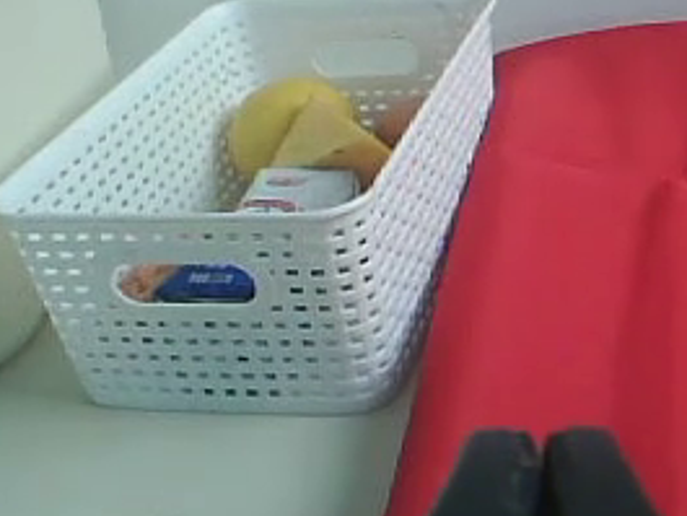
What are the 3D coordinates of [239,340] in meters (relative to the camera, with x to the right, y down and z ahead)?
(-0.036, 0.029, 0.468)

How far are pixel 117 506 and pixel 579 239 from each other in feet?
0.661

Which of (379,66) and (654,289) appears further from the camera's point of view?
(379,66)

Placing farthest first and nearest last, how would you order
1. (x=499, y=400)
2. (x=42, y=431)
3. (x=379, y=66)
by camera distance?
(x=379, y=66) > (x=42, y=431) > (x=499, y=400)

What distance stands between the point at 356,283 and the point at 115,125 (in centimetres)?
15.9

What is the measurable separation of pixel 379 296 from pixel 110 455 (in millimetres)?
114

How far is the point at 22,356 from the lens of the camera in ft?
1.813

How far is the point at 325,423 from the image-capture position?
475mm

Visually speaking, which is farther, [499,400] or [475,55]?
[475,55]

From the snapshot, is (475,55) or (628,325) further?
(475,55)

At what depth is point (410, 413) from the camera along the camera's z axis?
432 mm

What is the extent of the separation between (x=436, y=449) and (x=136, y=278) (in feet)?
0.459

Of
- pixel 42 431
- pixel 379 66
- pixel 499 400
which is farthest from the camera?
pixel 379 66

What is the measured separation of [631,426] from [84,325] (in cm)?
20.4

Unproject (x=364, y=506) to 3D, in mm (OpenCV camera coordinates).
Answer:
(7, 81, 429)

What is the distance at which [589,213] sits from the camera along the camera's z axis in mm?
533

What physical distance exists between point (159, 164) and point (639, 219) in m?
0.211

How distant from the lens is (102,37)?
2.108 ft

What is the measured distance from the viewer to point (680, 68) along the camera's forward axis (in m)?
0.600

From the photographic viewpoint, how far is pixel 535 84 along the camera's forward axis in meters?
0.608

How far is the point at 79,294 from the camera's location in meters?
0.479

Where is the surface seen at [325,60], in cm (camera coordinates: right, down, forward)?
(-0.9, -9.6, 62.8)

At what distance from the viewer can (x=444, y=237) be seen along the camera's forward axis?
52.1 cm
